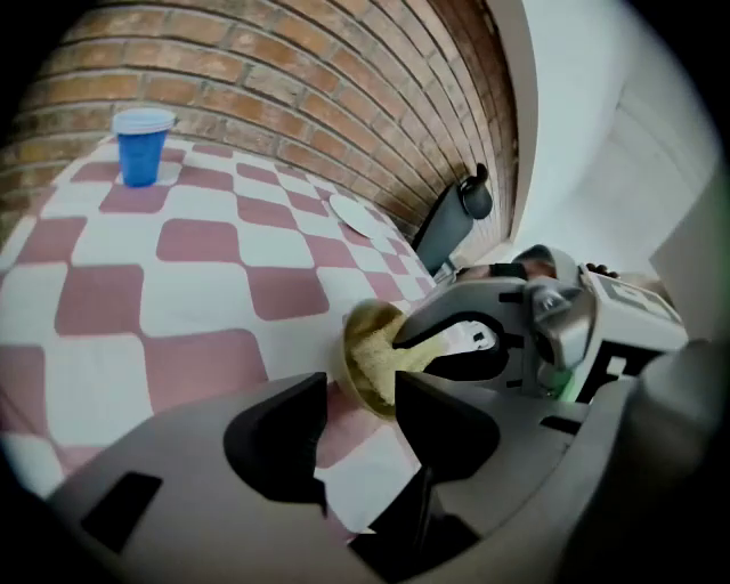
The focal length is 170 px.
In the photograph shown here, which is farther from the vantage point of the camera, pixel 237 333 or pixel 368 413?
pixel 368 413

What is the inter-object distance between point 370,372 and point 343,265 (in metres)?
0.175

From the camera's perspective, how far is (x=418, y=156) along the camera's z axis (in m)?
0.504

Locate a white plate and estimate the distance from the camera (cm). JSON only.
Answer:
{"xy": [359, 213], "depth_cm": 44.9}

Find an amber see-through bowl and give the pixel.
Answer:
[363,368]

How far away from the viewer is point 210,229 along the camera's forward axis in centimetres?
15.2

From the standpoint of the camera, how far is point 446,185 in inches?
27.24

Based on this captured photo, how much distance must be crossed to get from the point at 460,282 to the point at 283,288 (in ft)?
0.554

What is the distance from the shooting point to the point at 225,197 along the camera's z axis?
18.8 cm

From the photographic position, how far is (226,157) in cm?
23.4

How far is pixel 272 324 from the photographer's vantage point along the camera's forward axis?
149 millimetres

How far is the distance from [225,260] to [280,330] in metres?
0.093

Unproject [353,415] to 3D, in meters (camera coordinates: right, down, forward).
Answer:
(-0.012, 0.120, 0.146)

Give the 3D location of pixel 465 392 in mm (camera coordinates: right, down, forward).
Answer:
(42, 43, 61)

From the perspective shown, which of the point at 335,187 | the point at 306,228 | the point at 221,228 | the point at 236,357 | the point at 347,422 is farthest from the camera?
the point at 335,187

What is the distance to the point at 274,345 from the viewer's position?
139 mm

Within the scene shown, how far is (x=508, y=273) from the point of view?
0.096m

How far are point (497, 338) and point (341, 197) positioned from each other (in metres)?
0.465

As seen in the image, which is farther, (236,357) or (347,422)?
(347,422)

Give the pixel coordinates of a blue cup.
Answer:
(143, 143)
